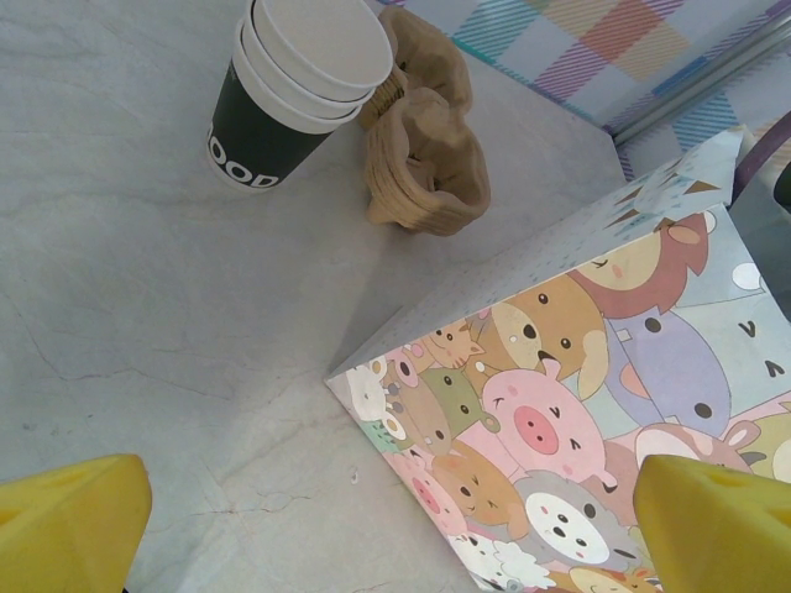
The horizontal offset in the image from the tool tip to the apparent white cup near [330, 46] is 3.3 centimetres left.
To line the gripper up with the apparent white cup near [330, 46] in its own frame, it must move 8.1 centimetres up.
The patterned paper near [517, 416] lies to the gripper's right.
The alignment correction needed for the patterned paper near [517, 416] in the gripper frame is 6.2 centimetres right and 8.4 centimetres down.
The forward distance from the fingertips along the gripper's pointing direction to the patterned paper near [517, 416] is 11.9 centimetres.
